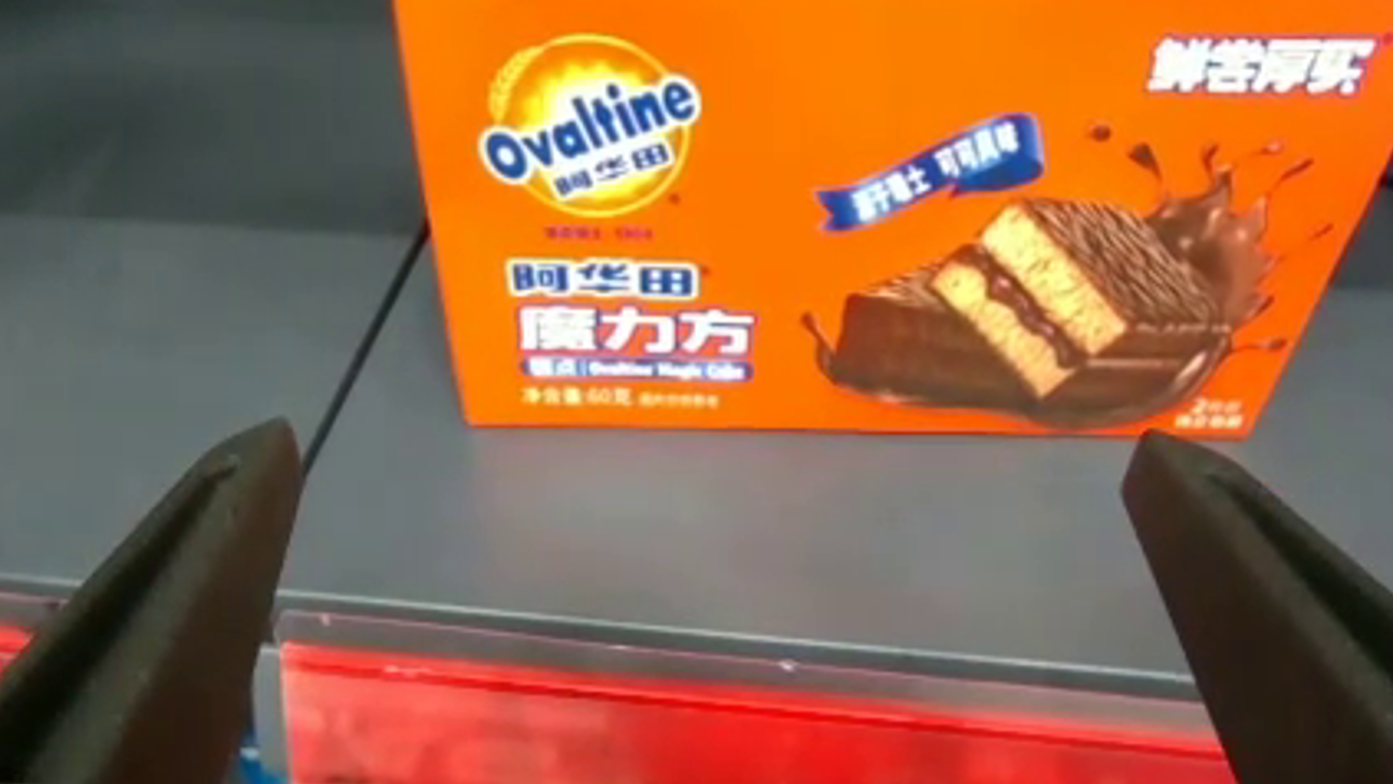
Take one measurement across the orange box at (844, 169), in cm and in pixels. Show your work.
Real size ≈ 19.8 cm
Edges: (423, 169), (1381, 169)
Size in the image = 1381 − 423 = 958 px
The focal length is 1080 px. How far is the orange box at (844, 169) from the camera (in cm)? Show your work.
Distance from the camera = focal length × real size / size in the image = 1080 × 19.8 / 958 = 22.3 cm
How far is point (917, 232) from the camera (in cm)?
23.5
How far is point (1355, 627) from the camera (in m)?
0.091
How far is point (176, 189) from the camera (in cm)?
36.1
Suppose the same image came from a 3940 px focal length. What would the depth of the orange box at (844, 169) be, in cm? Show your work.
Distance from the camera = focal length × real size / size in the image = 3940 × 19.8 / 958 = 81.4 cm
